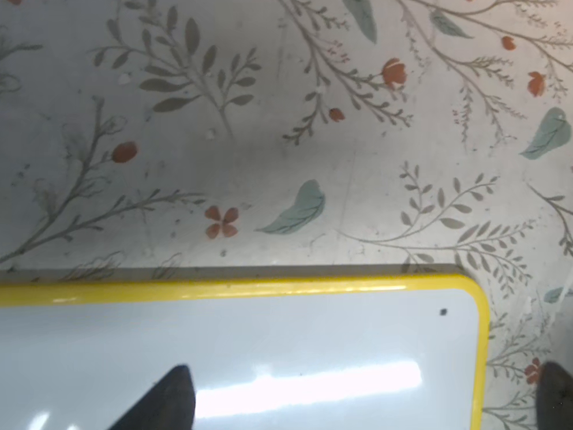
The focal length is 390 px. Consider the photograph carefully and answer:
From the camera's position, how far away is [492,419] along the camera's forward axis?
0.188 meters

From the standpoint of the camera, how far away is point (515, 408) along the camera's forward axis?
0.190 metres

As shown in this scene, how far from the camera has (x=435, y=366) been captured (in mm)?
177

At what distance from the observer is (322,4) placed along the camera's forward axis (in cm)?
14.3

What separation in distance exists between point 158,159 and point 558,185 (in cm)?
18.4

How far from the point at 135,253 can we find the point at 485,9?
0.170m

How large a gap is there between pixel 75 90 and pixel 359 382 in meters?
0.147

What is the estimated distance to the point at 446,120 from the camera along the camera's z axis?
0.159 m

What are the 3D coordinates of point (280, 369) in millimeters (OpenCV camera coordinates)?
(0, 56, 164)

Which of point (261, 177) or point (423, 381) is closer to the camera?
point (261, 177)

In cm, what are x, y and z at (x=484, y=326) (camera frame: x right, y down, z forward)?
(9.5, 5.0, 17.9)

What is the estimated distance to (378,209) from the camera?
0.160 meters

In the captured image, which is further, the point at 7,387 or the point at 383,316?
the point at 383,316

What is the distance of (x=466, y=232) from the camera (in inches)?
6.68

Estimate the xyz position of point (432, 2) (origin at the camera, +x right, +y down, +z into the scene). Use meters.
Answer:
(0.062, -0.085, 0.149)

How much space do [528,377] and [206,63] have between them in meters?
0.204

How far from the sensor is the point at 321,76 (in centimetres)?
14.7

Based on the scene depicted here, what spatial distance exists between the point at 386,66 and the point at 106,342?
0.455 feet

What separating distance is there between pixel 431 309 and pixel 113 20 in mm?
162

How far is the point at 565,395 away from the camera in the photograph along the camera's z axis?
0.253ft

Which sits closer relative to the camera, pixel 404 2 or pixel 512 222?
pixel 404 2
